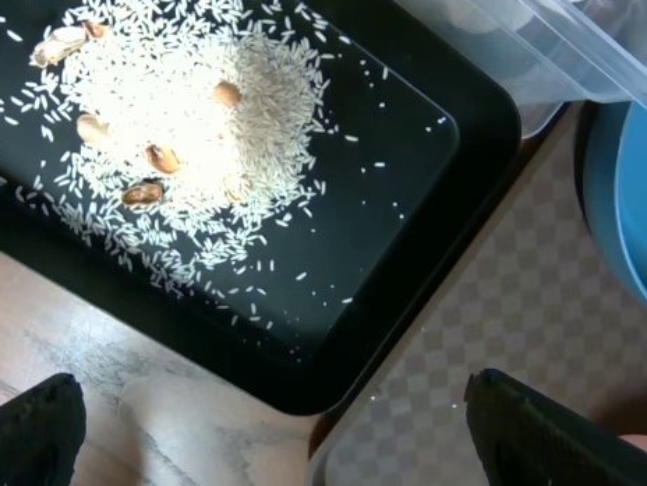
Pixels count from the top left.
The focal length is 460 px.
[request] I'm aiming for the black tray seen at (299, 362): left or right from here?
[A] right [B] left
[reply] A
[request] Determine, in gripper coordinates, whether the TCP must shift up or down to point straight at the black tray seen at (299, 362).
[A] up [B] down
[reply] B
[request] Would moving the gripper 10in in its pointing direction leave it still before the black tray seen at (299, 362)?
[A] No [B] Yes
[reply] A
